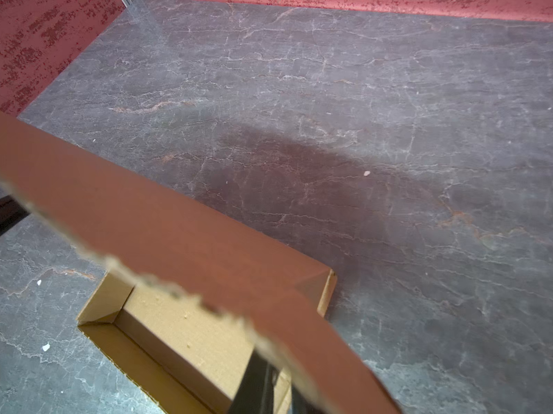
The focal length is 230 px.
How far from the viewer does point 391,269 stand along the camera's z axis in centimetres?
22.2

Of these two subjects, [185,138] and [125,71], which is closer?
[185,138]

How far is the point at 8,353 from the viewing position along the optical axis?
27.1 cm

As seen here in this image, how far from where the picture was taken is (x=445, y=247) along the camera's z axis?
0.721 ft

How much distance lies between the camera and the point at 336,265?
234mm

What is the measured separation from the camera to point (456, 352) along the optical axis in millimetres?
189

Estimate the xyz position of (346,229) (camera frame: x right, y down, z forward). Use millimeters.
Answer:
(74, 22, 245)

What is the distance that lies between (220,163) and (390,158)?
213mm

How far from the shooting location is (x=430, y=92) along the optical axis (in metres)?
0.289

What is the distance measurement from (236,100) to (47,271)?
33.2 centimetres

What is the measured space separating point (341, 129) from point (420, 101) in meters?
0.103

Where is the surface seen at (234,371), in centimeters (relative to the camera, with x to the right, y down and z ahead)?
(-3.5, 12.9, 19.9)

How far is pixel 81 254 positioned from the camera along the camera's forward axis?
0.303 metres

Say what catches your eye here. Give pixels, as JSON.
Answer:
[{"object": "tray floor", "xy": [181, 329]}]

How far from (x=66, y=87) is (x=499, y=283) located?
2.418 feet

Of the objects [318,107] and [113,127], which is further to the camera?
[113,127]

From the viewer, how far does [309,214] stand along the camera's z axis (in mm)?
261
